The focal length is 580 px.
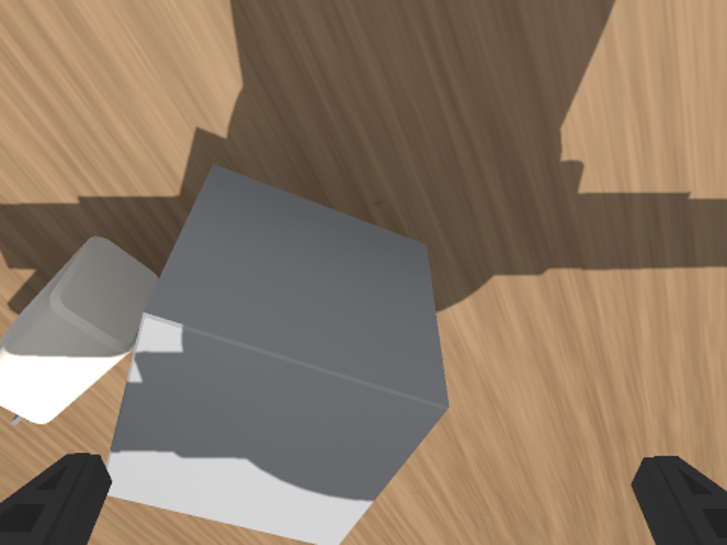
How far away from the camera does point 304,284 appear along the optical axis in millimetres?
128

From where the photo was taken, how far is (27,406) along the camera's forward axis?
0.158 m

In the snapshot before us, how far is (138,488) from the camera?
0.133 meters

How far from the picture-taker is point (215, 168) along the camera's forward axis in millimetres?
151

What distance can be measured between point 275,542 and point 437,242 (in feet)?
0.586

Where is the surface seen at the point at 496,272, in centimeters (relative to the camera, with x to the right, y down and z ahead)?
(3.9, 0.0, 17.3)

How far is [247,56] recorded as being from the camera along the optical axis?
5.43 inches

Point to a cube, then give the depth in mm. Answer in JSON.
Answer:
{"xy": [278, 366], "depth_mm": 109}

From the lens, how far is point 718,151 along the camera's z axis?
151 millimetres

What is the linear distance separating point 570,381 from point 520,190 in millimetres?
78

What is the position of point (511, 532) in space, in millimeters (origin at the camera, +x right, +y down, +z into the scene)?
(67, 118, 256)

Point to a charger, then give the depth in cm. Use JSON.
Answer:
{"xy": [68, 334], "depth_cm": 14.2}

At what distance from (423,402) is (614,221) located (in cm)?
8.4

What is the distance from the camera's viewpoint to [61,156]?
152 mm

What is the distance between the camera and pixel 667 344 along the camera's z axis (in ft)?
0.620
